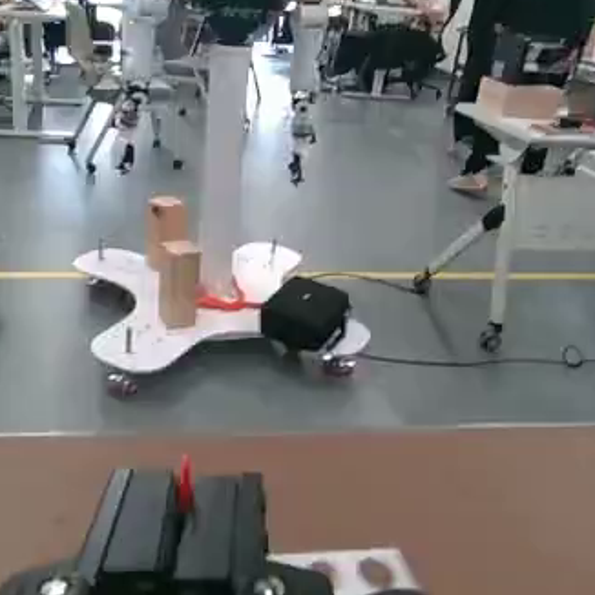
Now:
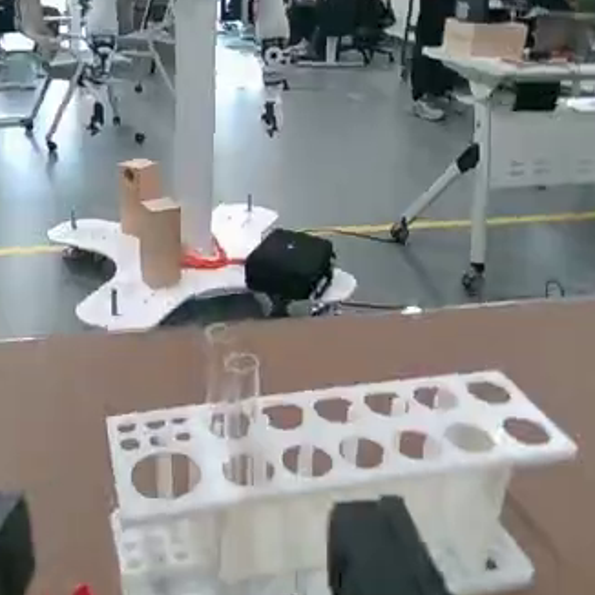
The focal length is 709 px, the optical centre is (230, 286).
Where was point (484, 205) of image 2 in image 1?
[507, 265]
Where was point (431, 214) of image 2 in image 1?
[456, 266]
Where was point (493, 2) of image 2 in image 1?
[528, 65]
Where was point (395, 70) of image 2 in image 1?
[440, 106]
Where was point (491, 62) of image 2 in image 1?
[521, 126]
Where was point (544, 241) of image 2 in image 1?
[570, 302]
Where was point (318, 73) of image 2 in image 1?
[362, 105]
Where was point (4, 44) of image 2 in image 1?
[58, 57]
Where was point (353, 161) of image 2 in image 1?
[385, 202]
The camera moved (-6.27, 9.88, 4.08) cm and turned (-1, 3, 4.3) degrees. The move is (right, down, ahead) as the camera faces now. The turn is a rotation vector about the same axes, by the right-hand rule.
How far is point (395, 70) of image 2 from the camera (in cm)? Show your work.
Match in image 1: (440, 106)
Lens distortion: small
With the camera's turn undone = (440, 106) rotated by (1, -3, -4.3) degrees = (387, 82)
Parallax in y = 82 - 70 = 12 px
Pixels from centre = 82 - 286 = -204 px
Depth = (focal length · move down - pixels from centre · move ahead) / parallax = (709 · 9.88 - (-204) · 4.08) / 12 = (7004.92 - (-832.32)) / 12 = 7837.24 / 12 = 653.1 cm
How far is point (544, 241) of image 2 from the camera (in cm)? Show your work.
Match in image 1: (570, 302)
Lens distortion: small
With the camera's turn undone = (570, 302) rotated by (1, -3, -4.3) degrees = (525, 266)
Parallax in y = 266 - 241 = 25 px
Pixels from centre = 266 - 286 = -20 px
Depth = (focal length · move down - pixels from centre · move ahead) / parallax = (709 · 9.88 - (-20) · 4.08) / 25 = (7004.92 - (-81.6)) / 25 = 7086.52 / 25 = 283.5 cm
